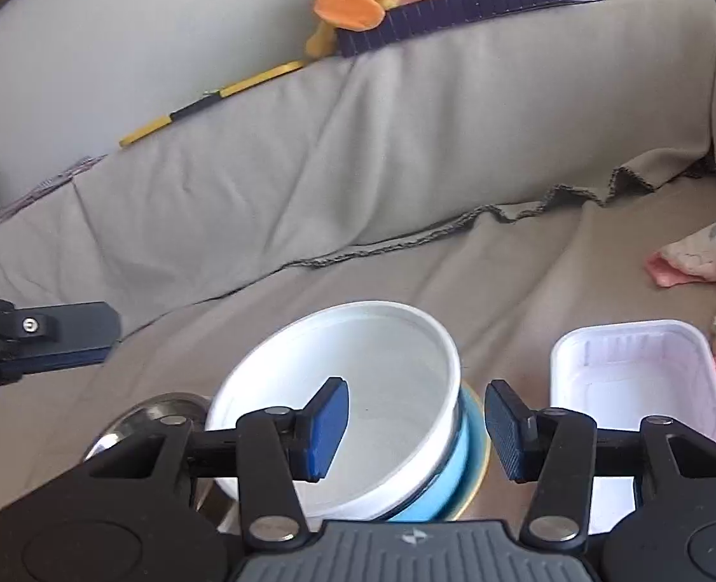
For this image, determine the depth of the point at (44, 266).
0.804m
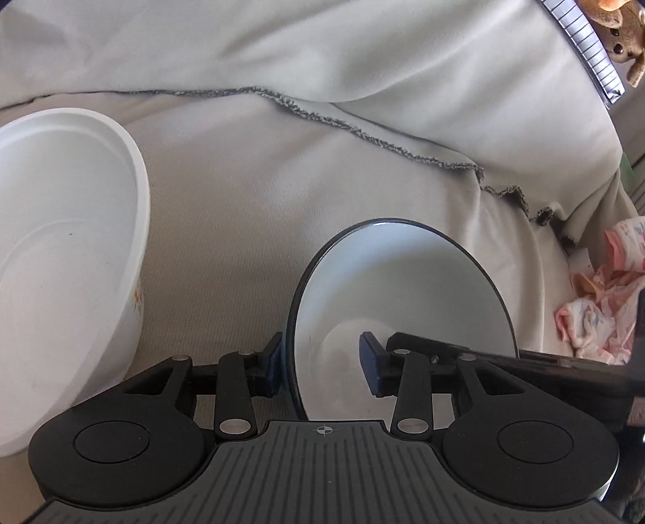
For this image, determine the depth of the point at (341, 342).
0.170m
